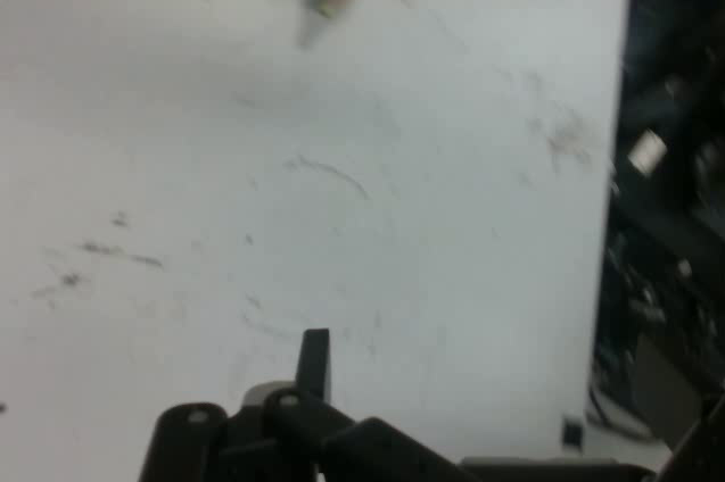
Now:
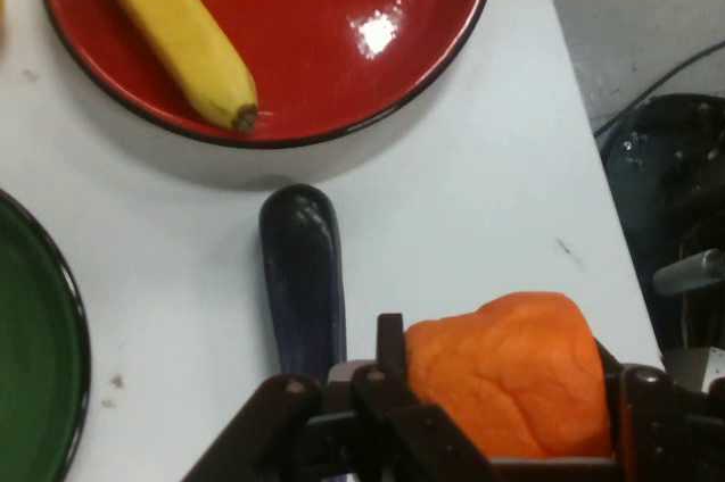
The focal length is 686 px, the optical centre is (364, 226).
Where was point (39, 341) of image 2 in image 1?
out of view
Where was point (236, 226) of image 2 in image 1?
out of view
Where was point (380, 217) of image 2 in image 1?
out of view
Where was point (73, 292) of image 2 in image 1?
out of view
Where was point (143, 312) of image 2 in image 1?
out of view
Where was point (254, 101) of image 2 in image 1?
out of view
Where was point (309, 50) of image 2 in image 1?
out of view
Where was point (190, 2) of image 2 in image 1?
out of view
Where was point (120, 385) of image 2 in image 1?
out of view
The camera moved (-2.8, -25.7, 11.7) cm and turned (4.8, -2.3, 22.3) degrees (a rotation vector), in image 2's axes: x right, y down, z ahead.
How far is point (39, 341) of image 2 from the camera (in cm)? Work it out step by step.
Same point in image 1: out of view, so can't triangulate
Depth by eye ≈ 34.6 cm
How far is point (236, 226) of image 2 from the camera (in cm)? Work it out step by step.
Same point in image 1: out of view, so can't triangulate
Depth by eye ≈ 37.2 cm
